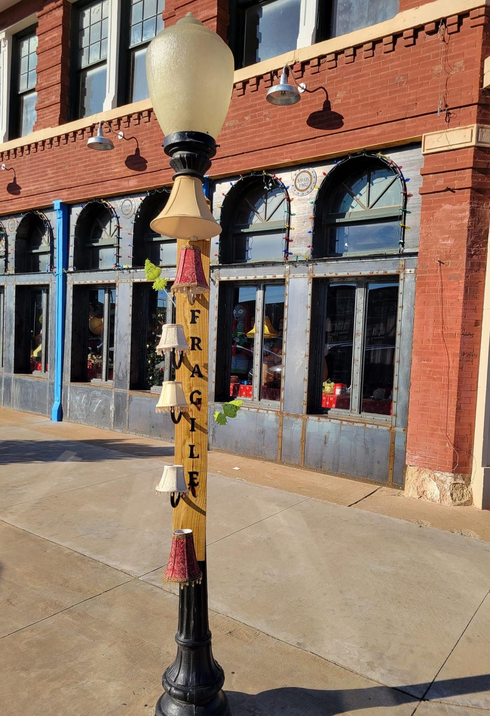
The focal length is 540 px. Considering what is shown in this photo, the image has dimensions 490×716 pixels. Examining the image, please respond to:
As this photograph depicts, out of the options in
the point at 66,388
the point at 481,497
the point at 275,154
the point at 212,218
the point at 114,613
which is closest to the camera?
the point at 212,218

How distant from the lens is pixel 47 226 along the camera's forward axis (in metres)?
11.0

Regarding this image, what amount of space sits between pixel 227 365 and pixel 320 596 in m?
4.96

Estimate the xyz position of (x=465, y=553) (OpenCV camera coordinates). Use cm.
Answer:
(197, 175, 482)

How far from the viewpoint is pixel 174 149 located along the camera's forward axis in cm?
258

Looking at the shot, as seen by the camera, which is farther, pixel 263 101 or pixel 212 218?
pixel 263 101

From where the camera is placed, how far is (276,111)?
772 centimetres

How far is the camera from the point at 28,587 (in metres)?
3.98

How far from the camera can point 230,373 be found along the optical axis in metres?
8.59

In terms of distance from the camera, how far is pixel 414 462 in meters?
6.43

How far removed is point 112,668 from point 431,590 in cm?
241

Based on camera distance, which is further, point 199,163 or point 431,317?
point 431,317

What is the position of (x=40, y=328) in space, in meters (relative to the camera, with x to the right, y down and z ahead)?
(-4.51, -0.66, 11.87)

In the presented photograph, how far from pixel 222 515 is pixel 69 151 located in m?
8.13

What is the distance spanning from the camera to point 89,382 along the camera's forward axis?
34.7 ft

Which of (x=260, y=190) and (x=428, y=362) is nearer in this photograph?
(x=428, y=362)

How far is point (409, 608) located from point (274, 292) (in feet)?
16.5

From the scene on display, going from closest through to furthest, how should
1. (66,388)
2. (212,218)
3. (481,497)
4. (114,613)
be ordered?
(212,218)
(114,613)
(481,497)
(66,388)

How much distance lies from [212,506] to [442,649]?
2966 millimetres

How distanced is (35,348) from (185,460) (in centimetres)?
1032

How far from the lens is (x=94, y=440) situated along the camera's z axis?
29.5 feet

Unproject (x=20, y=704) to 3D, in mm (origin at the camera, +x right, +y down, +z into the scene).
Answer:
(-1163, 1797, 2789)

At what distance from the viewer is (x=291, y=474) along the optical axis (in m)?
7.21
